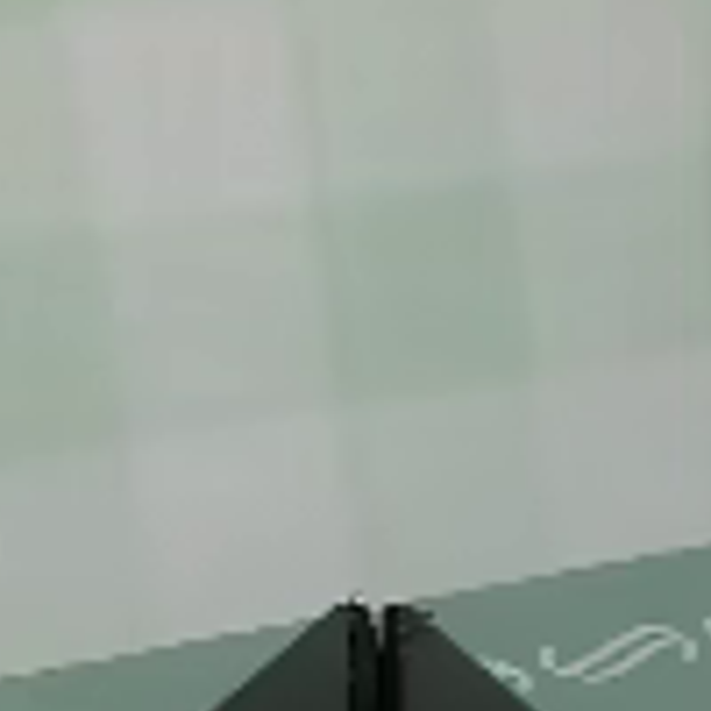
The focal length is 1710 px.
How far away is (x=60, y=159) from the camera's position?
1.007ft

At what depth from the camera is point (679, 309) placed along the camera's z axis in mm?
330

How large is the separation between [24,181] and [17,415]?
0.042 m

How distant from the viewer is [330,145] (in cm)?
31.5

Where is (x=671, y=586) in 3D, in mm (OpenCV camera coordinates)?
(62, 46, 334)

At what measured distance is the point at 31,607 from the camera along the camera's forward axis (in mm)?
312

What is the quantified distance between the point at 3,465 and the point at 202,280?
0.049 meters

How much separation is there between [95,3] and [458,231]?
0.078 m

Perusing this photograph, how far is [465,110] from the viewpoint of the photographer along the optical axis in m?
0.319

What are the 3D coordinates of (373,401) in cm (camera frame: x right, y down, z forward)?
(0.3, 0.9, 32.1)

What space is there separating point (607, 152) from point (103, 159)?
9.5 cm

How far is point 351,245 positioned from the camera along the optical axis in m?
0.318

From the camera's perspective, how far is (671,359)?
0.330m

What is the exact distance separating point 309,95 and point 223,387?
0.056 m

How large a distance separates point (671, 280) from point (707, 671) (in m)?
0.078

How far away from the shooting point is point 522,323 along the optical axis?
32.5cm

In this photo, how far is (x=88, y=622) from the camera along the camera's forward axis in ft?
1.030

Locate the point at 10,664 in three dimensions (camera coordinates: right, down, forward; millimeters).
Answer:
(-63, 57, 312)
